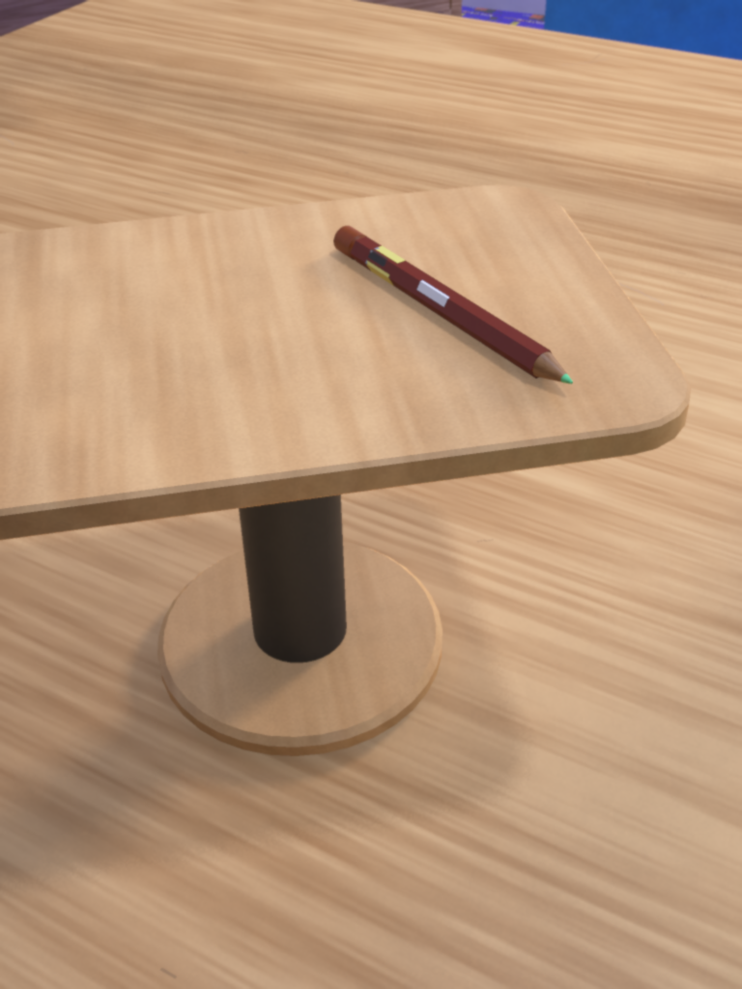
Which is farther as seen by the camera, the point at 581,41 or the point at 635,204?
the point at 581,41

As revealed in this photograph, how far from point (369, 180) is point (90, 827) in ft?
1.352

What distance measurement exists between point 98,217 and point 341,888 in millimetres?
406

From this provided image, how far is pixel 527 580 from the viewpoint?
1.227ft

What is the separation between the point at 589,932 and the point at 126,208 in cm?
44.6

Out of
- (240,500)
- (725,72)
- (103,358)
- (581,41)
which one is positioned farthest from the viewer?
(581,41)

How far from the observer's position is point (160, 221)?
32.0 cm

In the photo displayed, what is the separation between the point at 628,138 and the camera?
2.144 feet

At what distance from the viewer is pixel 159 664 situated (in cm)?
34.0

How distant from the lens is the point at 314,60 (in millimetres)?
764

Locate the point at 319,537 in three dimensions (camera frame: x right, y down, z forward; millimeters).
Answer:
(-14, 12, 309)

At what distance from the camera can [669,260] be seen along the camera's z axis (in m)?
0.541

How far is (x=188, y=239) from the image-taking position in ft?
1.022

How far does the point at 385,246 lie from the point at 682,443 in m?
0.175

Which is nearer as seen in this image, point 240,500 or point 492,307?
point 240,500

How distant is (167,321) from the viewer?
278mm

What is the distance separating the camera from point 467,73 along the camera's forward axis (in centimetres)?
73.9

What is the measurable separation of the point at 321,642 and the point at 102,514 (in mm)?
120

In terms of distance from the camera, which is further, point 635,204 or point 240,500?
point 635,204

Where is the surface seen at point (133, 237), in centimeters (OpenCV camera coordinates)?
(-6.5, -7.1, 31.3)

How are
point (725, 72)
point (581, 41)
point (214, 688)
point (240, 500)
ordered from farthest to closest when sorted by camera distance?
point (581, 41) > point (725, 72) > point (214, 688) > point (240, 500)

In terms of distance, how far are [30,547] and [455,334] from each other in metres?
0.191

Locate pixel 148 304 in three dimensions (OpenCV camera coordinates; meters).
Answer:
(-0.056, -0.047, 0.284)
